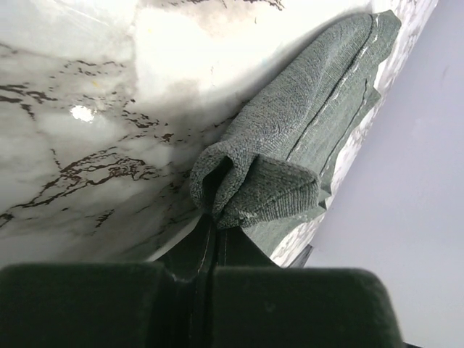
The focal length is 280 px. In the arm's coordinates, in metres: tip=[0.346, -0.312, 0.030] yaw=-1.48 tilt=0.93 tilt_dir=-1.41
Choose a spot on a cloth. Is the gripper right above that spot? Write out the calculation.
Cloth: at (262, 180)
Spot straight below the gripper: (205, 203)
Error right in the picture ≈ 0.002 m
Error up in the picture ≈ 0.037 m
Picture right, in the arm's axes = (cos(yaw), sin(yaw)) = (cos(-1.48), sin(-1.48)) = (0.091, -0.996)
Picture up, in the arm's axes = (-sin(yaw), cos(yaw)) = (0.996, 0.091)
Move = error right × picture right + error up × picture up = 0.002 × (0.091, -0.996) + 0.037 × (0.996, 0.091) = (0.037, 0.001) m
Goal = tip + move = (0.346, -0.312) + (0.037, 0.001) = (0.383, -0.311) m
Distance to move = √(0.037² + 0.001²) = 0.037 m
Lined up (within 0.02 m)? 0.037 ≥ 0.02, so no
